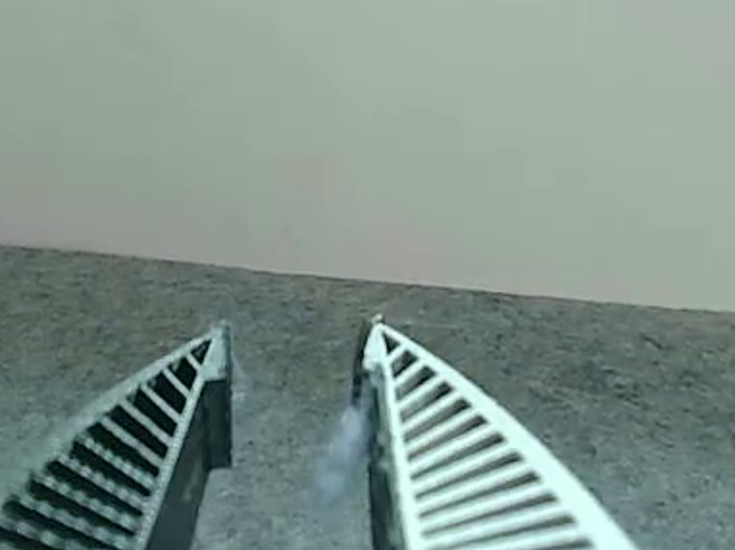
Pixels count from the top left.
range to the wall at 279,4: 342 mm
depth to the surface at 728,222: 367 mm
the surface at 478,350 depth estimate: 347 mm
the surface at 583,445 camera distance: 303 mm
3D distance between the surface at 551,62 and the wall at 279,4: 109 mm
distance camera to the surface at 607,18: 333 mm
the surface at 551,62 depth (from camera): 343 mm
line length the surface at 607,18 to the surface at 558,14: 17 mm
